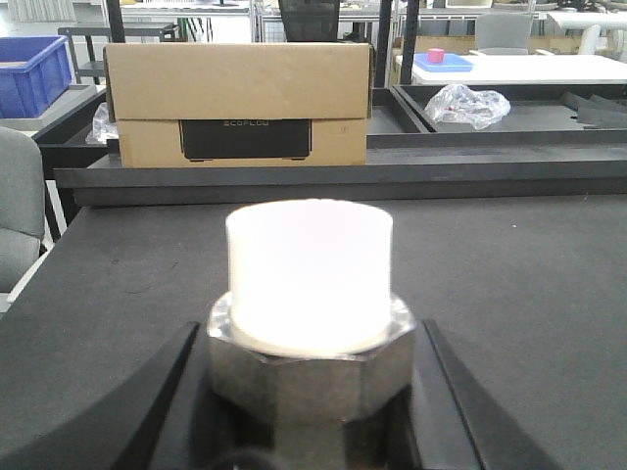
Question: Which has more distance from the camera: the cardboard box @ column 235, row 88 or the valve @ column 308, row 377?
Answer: the cardboard box

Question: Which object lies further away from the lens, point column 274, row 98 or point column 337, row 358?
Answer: point column 274, row 98

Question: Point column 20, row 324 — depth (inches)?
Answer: 25.5 inches

